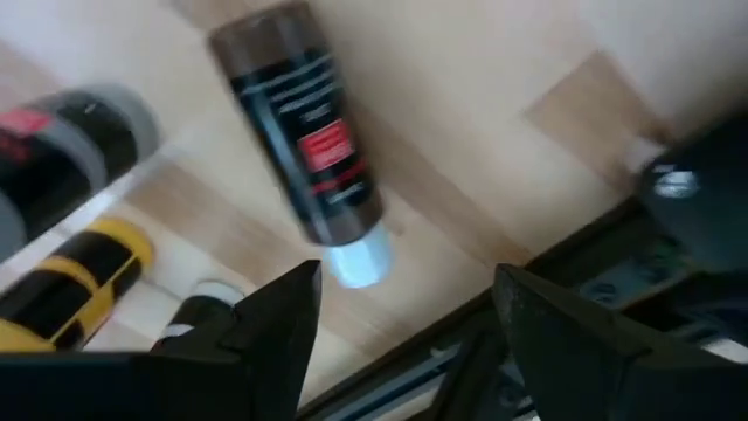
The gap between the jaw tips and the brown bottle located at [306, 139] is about 2 in.
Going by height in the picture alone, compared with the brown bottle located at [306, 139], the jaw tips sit lower.
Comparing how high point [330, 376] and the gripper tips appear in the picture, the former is lower.
